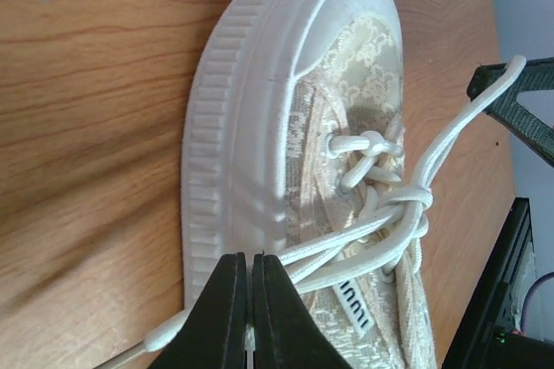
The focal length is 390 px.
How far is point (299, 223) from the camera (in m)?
0.122
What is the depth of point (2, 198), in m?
0.104
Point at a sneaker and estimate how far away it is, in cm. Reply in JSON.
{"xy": [292, 176], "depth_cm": 12.4}
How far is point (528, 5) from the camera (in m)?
0.553
